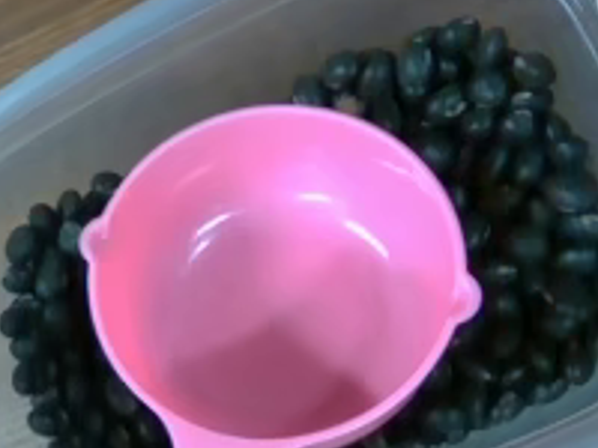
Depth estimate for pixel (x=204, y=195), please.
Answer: The camera is 0.219 m from pixel (x=204, y=195).
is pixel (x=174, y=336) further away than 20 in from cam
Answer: No
